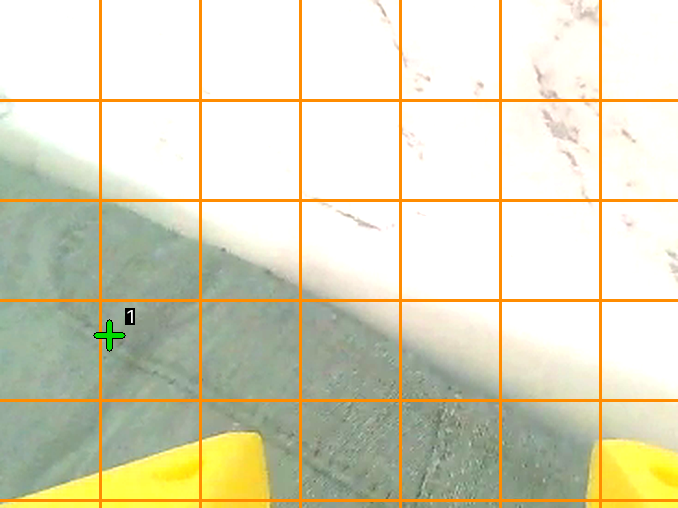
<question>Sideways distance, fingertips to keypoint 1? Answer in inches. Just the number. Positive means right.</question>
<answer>-2.8</answer>
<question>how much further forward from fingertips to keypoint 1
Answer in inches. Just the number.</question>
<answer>2.4</answer>
